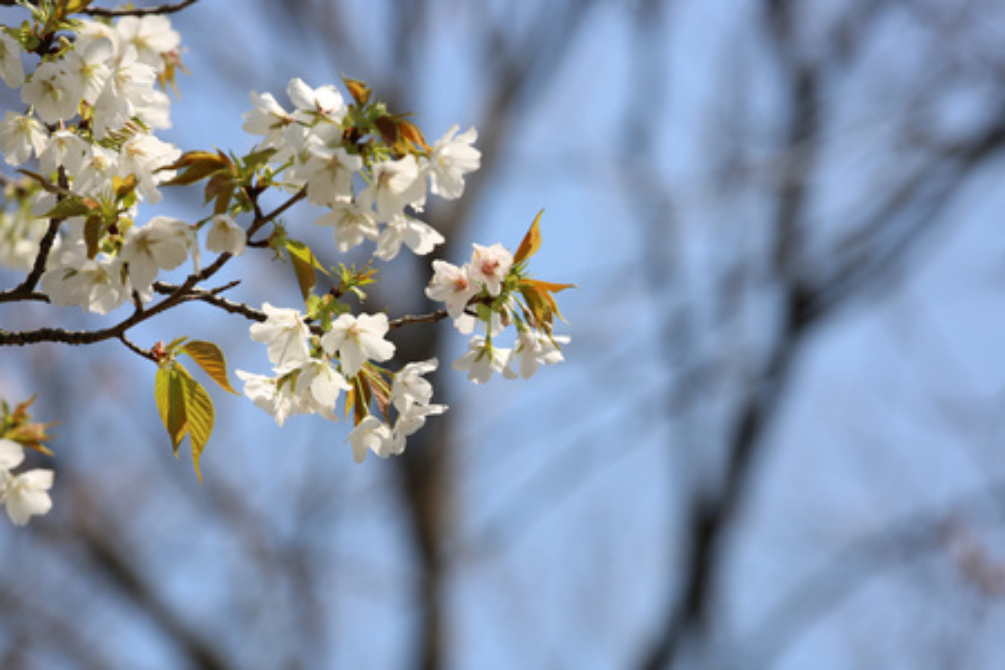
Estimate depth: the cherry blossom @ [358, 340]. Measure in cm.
82.5 cm
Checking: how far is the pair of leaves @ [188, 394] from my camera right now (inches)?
33.2 in
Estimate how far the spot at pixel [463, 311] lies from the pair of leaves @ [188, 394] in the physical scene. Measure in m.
0.150 m
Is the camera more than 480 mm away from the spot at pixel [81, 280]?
Yes
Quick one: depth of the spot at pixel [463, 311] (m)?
0.851 m
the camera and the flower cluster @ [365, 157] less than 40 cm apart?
No
